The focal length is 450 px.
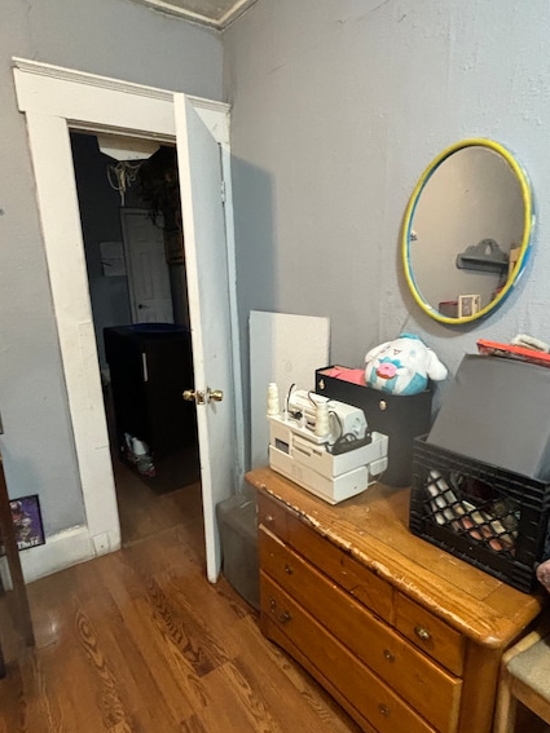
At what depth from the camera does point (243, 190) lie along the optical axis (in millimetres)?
2072

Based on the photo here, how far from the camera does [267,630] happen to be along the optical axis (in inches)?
61.7

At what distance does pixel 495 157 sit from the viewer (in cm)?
115

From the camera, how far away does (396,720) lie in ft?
3.45

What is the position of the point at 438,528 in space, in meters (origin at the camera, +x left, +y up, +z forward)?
(-0.39, -0.39, 1.03)

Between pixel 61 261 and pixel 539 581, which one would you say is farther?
pixel 61 261

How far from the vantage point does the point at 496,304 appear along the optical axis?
118cm

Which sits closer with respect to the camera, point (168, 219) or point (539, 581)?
point (539, 581)

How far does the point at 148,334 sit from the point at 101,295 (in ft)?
5.80

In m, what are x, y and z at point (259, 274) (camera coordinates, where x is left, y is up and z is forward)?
(0.07, 0.41, 2.06)

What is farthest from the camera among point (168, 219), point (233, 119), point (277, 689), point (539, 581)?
point (168, 219)

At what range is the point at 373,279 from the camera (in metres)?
1.54

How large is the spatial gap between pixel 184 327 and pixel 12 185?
1.63m

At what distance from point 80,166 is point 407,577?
14.8ft

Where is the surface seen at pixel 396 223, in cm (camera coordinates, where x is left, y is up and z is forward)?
(-39, 45, 144)

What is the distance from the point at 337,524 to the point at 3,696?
1.27 meters

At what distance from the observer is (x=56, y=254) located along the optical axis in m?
1.83

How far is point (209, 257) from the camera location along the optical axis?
1748 mm

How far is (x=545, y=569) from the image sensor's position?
0.83 metres

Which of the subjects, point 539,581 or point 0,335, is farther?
point 0,335

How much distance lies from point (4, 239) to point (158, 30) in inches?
42.0

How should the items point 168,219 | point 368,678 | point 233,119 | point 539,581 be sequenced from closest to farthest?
point 539,581
point 368,678
point 233,119
point 168,219

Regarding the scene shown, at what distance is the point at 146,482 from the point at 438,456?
226 centimetres
